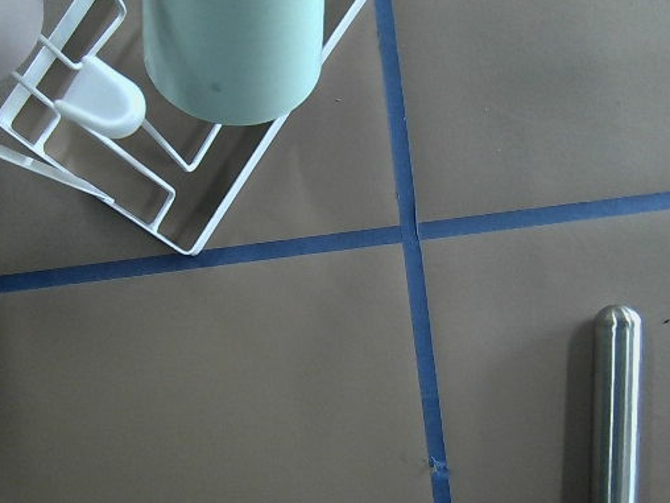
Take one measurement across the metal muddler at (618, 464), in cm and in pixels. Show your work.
Actual span ≈ 2.3 cm
Opposite edges: (593, 464), (637, 465)
Span in the image = √((637 - 593)² + (465 - 464)²) = 44 px
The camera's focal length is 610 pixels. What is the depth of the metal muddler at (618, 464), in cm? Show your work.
Depth = focal length × actual span / span in the image = 610 × 2.3 / 44 = 31.9 cm
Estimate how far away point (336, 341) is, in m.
0.347
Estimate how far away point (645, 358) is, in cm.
34.4
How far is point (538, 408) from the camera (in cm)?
34.5
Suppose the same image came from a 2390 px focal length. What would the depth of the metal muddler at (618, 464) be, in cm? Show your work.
Depth = focal length × actual span / span in the image = 2390 × 2.3 / 44 = 124.9 cm
